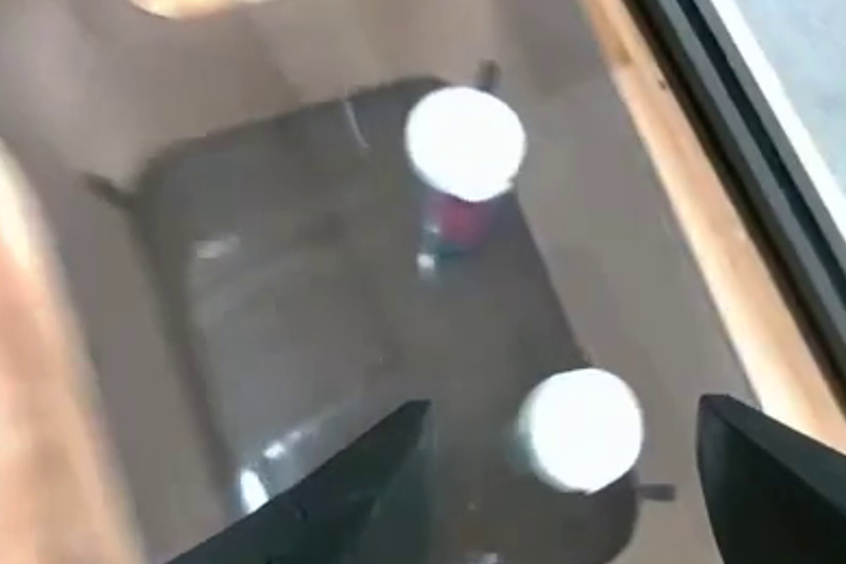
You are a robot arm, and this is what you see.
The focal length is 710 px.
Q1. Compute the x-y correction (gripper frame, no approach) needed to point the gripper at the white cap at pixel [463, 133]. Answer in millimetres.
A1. left: 23 millimetres, then up: 36 millimetres

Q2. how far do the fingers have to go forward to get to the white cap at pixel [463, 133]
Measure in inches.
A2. 3.2 inches

